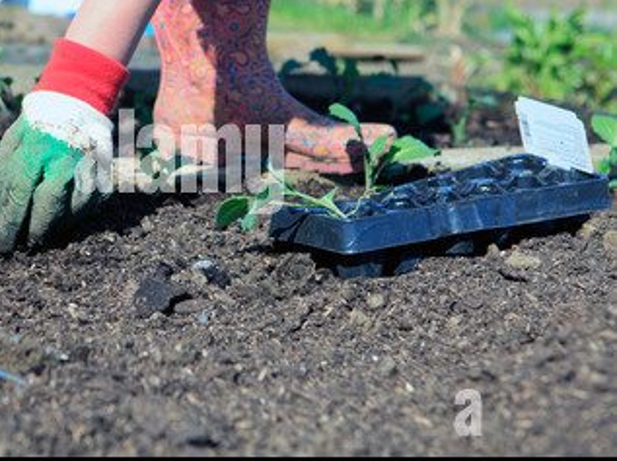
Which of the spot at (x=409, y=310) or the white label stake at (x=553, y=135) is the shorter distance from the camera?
the spot at (x=409, y=310)

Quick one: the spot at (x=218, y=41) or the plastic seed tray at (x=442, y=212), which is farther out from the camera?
the spot at (x=218, y=41)

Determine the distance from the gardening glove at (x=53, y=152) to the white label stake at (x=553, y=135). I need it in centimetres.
51.1 cm

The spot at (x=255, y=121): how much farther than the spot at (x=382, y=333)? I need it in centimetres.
35.0 cm

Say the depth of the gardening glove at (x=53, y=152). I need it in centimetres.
110.3 cm

